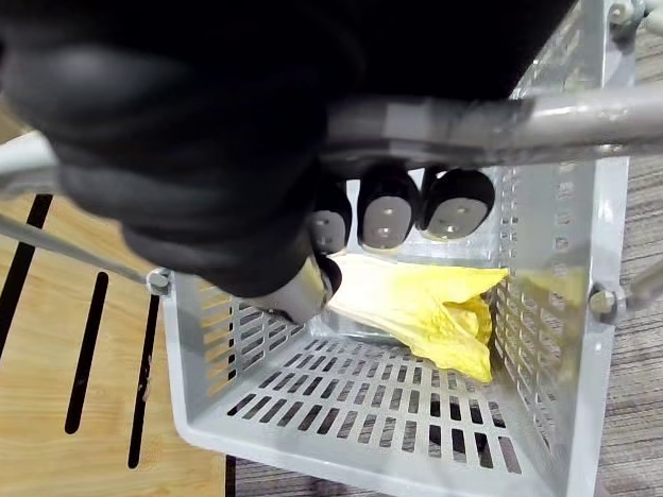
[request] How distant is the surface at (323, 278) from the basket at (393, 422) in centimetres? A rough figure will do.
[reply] ~21 centimeters
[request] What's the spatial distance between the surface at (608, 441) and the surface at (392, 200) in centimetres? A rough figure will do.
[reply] ~61 centimeters
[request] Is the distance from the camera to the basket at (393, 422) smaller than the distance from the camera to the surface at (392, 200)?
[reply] no
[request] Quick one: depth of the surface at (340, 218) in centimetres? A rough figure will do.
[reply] ~9 centimeters
